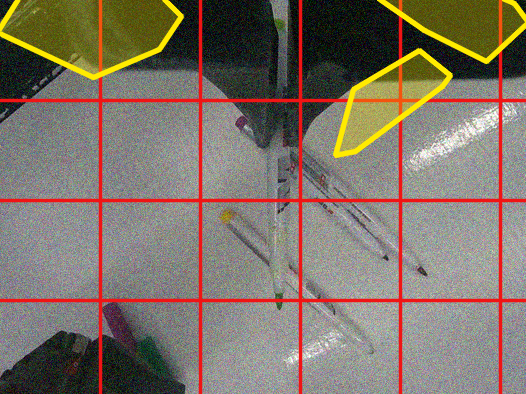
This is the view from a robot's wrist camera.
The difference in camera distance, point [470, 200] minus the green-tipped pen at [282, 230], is 0.050 m.
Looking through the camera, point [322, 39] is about 0.048 m away.
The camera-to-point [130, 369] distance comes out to 0.184 m.
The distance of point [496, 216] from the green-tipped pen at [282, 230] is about 0.135 m.
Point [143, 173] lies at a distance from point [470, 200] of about 0.221 m.
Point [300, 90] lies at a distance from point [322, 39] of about 0.036 m.
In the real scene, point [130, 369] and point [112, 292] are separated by 0.082 m, point to point.
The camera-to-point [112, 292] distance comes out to 0.251 m.
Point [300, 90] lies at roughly 0.084 m from the camera.
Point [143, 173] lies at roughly 0.244 m from the camera.
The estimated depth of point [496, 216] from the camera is 0.182 m.
